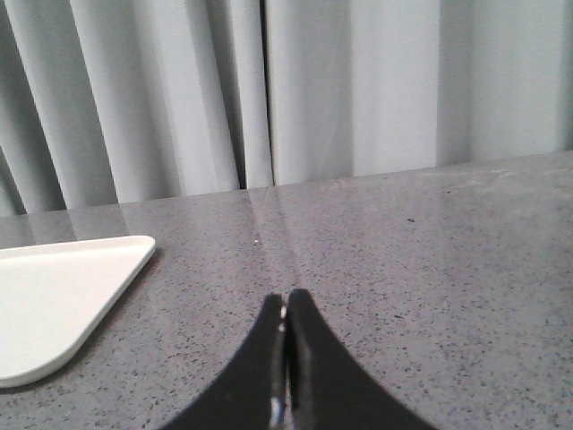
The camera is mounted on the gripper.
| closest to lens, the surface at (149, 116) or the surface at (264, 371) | The surface at (264, 371) |
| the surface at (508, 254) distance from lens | 0.369 metres |
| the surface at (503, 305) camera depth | 0.303 metres |
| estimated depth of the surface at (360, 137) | 0.672 metres |
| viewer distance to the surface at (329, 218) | 0.501 metres |
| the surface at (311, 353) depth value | 0.082 metres |
